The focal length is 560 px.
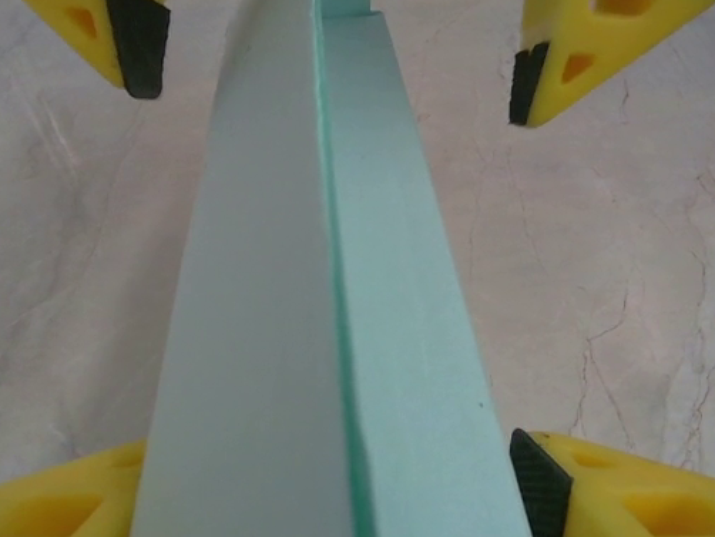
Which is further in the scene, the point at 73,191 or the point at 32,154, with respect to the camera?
the point at 32,154

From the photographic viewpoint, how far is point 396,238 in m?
0.08

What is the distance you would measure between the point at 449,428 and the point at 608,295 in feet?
0.54

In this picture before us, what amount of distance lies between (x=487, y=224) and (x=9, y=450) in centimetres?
19.0

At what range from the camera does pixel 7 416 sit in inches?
7.21

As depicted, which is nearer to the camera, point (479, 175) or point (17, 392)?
point (17, 392)

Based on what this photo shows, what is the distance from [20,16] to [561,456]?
50.3 centimetres

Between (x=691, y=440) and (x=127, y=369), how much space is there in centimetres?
18.1

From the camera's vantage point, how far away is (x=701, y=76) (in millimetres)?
310

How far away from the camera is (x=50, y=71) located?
35.6cm

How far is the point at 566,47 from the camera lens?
0.09 meters

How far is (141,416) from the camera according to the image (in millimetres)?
181

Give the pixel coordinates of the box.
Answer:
(335, 335)

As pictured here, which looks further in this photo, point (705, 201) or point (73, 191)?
point (73, 191)

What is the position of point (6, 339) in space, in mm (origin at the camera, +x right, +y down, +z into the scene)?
(-130, 26, 205)

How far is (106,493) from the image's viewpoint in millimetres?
70

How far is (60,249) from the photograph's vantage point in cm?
23.7

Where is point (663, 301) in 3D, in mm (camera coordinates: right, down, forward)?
(111, 12, 202)
